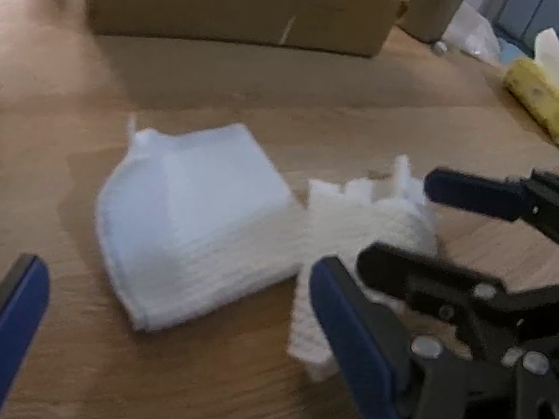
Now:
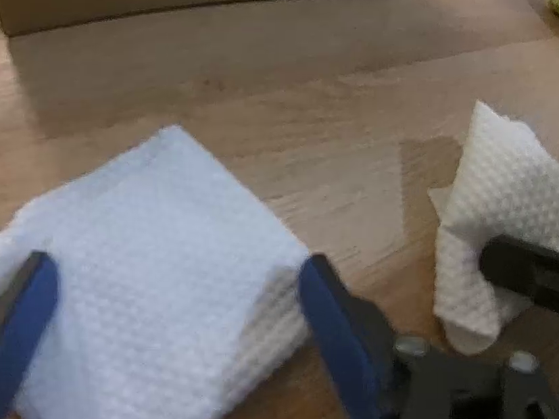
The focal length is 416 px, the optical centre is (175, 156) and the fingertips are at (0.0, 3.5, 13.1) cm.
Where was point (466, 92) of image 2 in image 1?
[422, 133]
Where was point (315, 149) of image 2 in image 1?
[317, 148]
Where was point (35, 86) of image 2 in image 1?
[121, 73]
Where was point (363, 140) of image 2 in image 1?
[350, 149]
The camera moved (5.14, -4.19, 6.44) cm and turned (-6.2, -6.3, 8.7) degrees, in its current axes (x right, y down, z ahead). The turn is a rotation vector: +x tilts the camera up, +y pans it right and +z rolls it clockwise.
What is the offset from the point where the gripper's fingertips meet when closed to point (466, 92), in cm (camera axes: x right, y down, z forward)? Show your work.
Match in image 1: (422, 133)
Lens distortion: large, but it mostly cancels out here
Corrected for the turn = (422, 133) rotated by (6.2, 6.3, -8.7) degrees = (483, 39)
Shift in y = 39 − 92 = -53 px
Pixels from centre = 39 − 156 = -117 px
Depth = (focal length × move down − pixels from centre × move ahead) ÷ shift = (416 × (-4.19) − (-117) × 6.44) ÷ (-53) = (-1743.04 − (-753.48)) ÷ (-53) = -989.56 ÷ (-53) = 18.7 cm
Right of the camera ≈ 16.1 cm
Down from the camera ≈ -3.5 cm
From the fingertips = (right, down, depth) − fingertips = (16.1, -3.5, 18.7) − (0.0, 3.5, 13.1) = (16.1, -7.0, 5.6) cm
If I closed now, would that point be between the fingertips? no
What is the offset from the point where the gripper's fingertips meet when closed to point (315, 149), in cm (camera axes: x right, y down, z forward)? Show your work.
Match in image 1: (317, 148)
Lens distortion: small
Corrected for the turn = (317, 148) rotated by (6.2, 6.3, -8.7) degrees = (365, 75)
Shift in y = 75 − 149 = -74 px
Pixels from centre = 75 − 156 = -81 px
Depth = (focal length × move down − pixels from centre × move ahead) ÷ shift = (416 × (-4.19) − (-81) × 6.44) ÷ (-74) = (-1743.04 − (-521.64)) ÷ (-74) = -1221.4 ÷ (-74) = 16.5 cm
Right of the camera ≈ 5.8 cm
Down from the camera ≈ -0.3 cm
From the fingertips = (right, down, depth) − fingertips = (5.8, -0.3, 16.5) − (0.0, 3.5, 13.1) = (5.8, -3.8, 3.4) cm
If I closed now, would that point be between the fingertips? no
